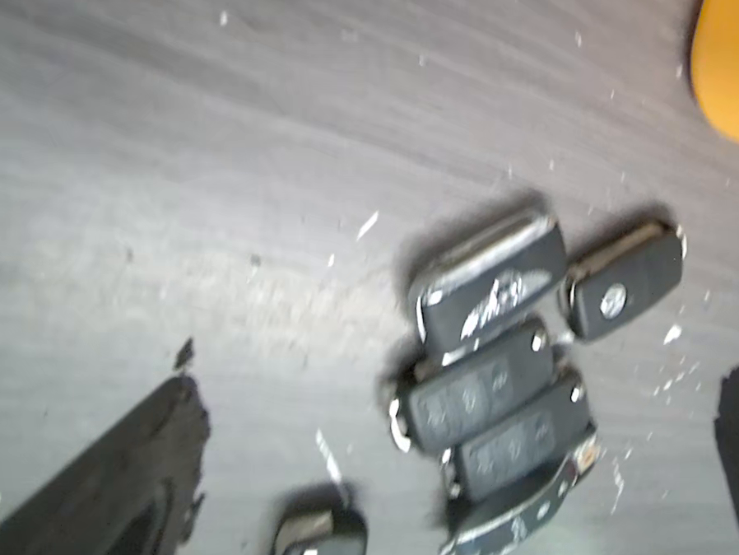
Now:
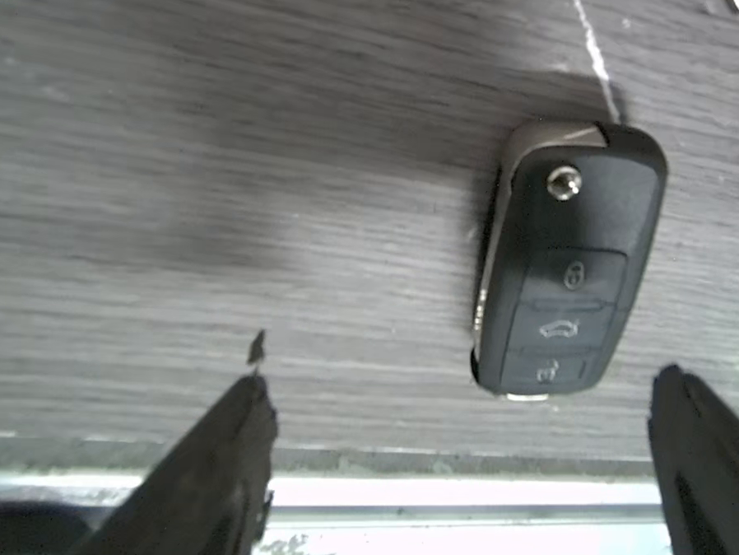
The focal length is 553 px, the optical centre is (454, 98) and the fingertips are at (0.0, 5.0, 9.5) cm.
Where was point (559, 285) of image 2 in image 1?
out of view
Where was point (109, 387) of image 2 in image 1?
out of view
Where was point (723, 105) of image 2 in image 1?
[405, 479]
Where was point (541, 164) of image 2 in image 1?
[296, 551]
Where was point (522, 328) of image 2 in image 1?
out of view
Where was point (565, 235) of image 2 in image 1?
out of view
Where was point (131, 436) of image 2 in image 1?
out of view
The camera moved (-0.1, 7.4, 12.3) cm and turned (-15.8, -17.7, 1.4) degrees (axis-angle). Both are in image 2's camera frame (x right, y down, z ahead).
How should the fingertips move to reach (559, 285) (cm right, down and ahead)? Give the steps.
Same point in image 1: out of view, so can't triangulate
Depth by eye ≈ 10.6 cm
Right of the camera ≈ 2.0 cm
Down from the camera ≈ 3.4 cm
From the fingertips = (right, down, depth) - fingertips = (2.0, 3.4, 10.6) - (0.0, 5.0, 9.5) = (2.0, -1.6, 1.1) cm
Would closing now pinch that exact spot? no
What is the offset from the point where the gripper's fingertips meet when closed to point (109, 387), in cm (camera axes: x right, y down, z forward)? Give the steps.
Same point in image 1: out of view, so can't triangulate
Depth by eye ≈ 11.7 cm
Right of the camera ≈ -7.3 cm
Down from the camera ≈ 5.7 cm
From the fingertips = (right, down, depth) - fingertips = (-7.3, 5.7, 11.7) - (0.0, 5.0, 9.5) = (-7.3, 0.7, 2.2) cm
Would closing now pinch that exact spot? no
